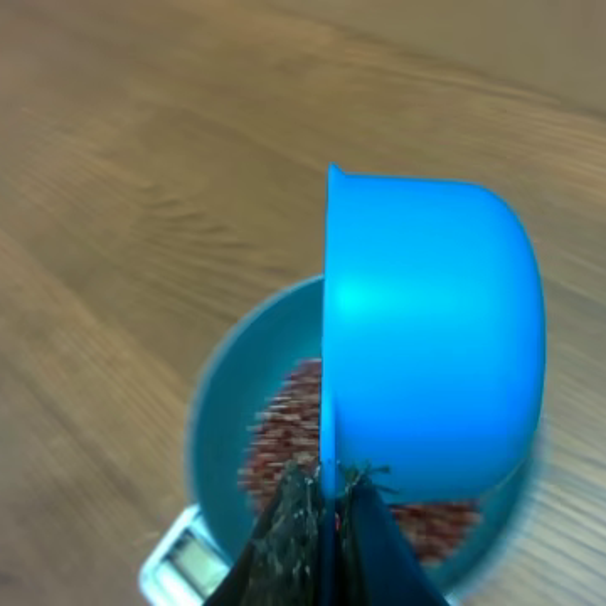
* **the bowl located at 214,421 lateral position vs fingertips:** 7 cm left
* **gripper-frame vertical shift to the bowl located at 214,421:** 11 cm down
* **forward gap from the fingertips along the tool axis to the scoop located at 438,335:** 2 cm
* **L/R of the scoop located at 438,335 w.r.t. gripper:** right
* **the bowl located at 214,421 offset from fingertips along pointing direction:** 16 cm
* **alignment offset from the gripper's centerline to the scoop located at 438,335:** 2 cm right, 2 cm up
